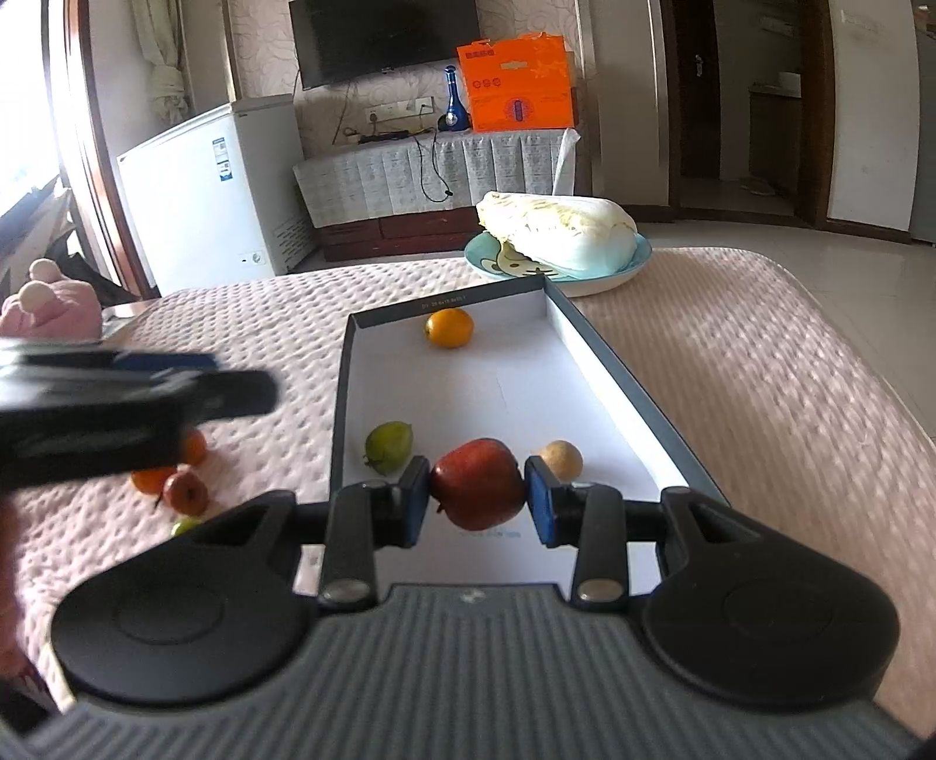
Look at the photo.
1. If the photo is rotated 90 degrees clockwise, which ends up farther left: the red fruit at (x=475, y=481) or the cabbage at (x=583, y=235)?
The red fruit
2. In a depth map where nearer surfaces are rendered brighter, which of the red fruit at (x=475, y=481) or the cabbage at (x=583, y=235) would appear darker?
The cabbage
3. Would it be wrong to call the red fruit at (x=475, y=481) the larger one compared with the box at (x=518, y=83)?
Yes
